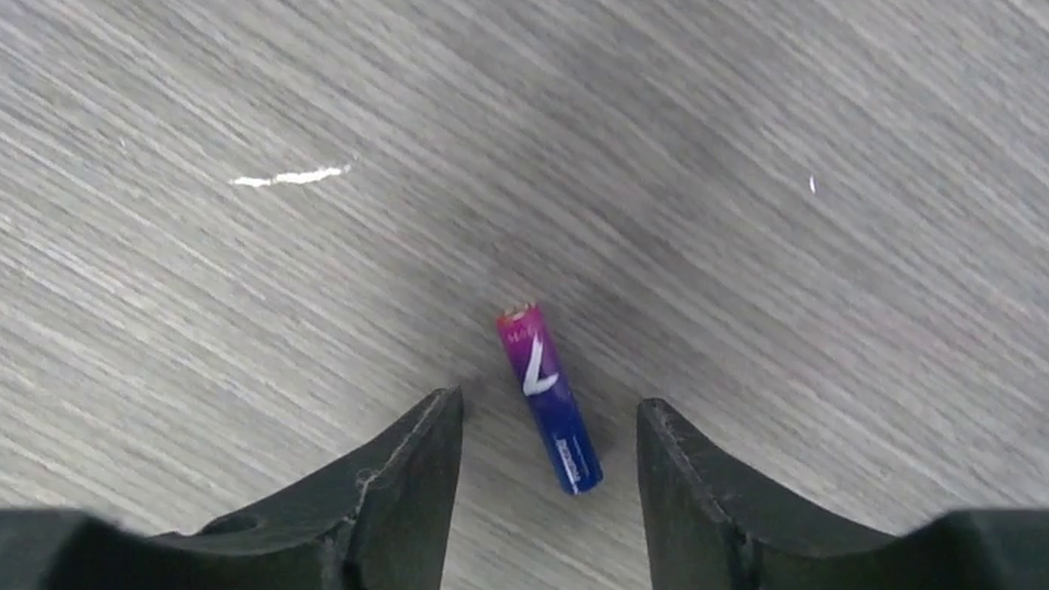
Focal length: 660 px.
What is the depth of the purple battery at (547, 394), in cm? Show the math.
Real size: about 4.4 cm
Edge pixels: (515, 311), (585, 492)
Size in pixels = sqrt((585 - 515)^2 + (492 - 311)^2) = 194 px
Distance = focal length * real size / size in pixels = 660 * 4.4 / 194 = 15.0 cm
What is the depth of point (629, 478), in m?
0.16
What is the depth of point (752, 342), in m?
0.15
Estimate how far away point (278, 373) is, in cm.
15.0
